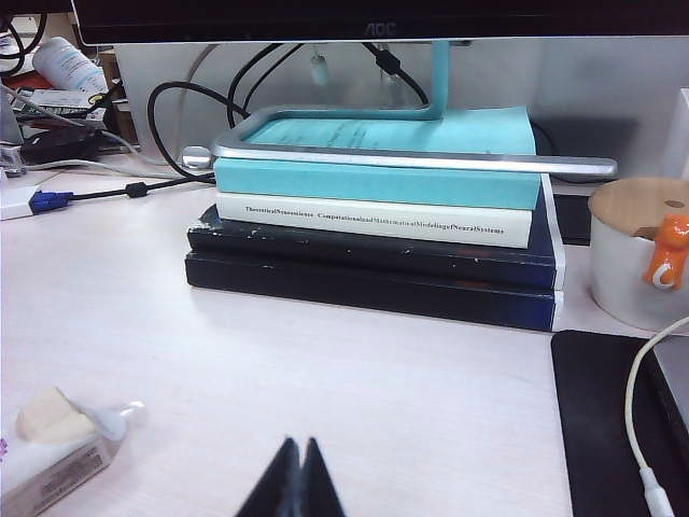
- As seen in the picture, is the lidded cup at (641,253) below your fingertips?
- No.
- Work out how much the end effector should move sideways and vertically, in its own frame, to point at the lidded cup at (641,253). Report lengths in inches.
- Right: 7.3 inches and down: 3.1 inches.
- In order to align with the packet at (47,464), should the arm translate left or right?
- Left.
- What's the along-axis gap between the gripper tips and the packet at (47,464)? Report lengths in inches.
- ~3.3 inches.
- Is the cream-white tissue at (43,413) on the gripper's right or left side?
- Left.
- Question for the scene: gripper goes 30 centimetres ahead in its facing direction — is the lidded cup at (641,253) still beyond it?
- No.
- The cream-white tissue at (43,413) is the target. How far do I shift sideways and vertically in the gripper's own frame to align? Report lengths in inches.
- Left: 6.2 inches and down: 4.9 inches.
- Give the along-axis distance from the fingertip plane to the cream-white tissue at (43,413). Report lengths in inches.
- ~4.5 inches.
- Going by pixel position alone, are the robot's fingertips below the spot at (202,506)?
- No.
